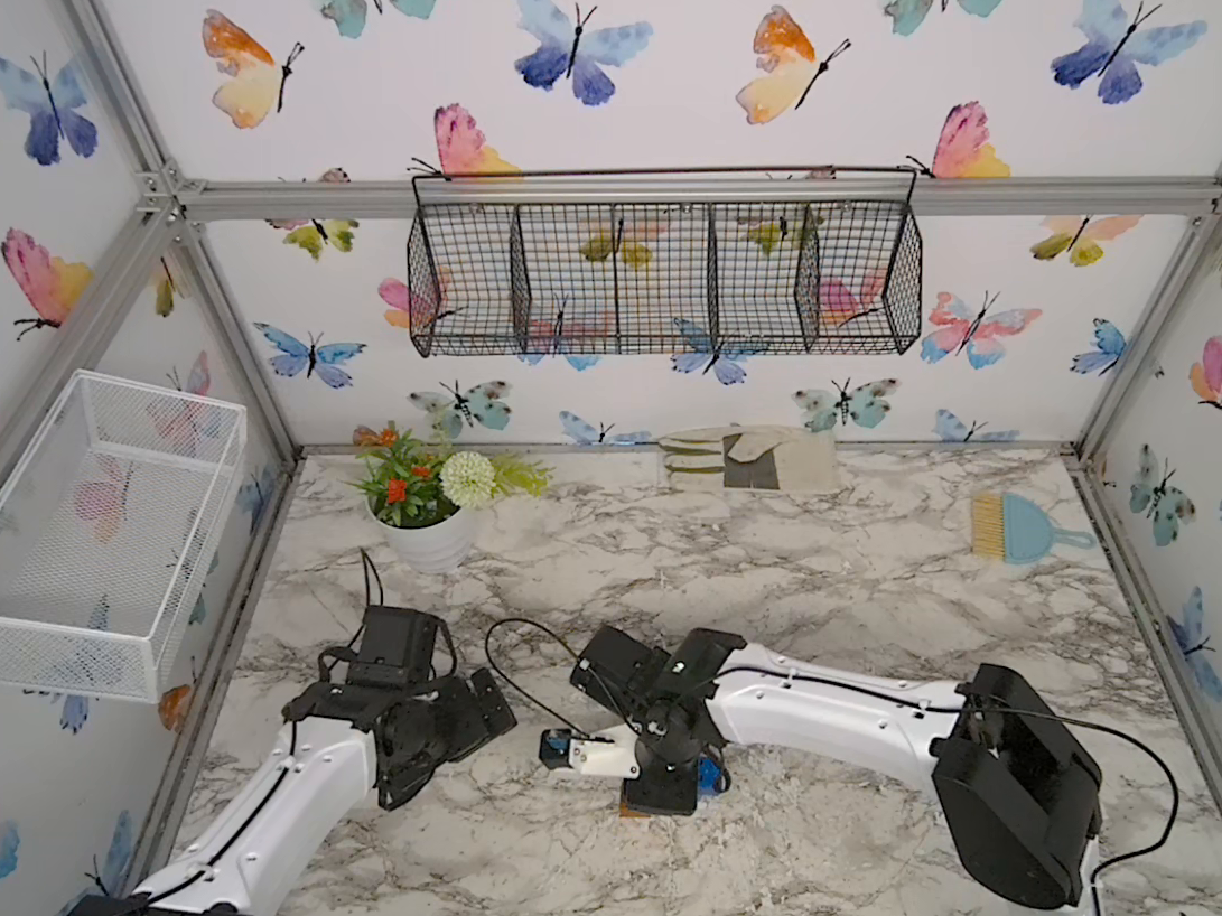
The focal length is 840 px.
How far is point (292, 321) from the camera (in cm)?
110.8
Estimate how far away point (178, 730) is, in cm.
100.4
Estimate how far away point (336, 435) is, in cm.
124.8
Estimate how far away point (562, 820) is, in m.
0.893
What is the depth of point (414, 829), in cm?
88.6
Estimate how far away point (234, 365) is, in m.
1.110
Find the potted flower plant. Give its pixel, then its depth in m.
(421, 497), 0.980 m
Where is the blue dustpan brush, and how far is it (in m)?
(1010, 529), 1.138 m
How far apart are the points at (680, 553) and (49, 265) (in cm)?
74.8
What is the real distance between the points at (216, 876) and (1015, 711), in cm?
46.7
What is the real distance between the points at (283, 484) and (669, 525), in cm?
58.6
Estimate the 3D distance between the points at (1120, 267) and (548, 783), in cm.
92.2
